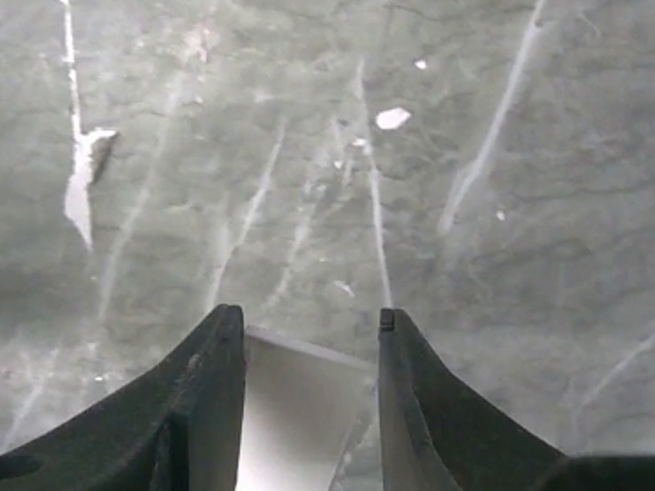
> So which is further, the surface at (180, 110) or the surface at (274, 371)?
The surface at (180, 110)
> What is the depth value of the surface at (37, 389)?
Approx. 22.2 cm
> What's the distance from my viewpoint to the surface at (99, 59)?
Approx. 20.2 cm
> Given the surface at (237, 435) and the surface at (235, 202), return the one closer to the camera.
The surface at (237, 435)
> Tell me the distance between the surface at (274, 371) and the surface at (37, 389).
Approx. 9.9 cm
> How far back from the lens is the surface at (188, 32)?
Approx. 19.9 cm
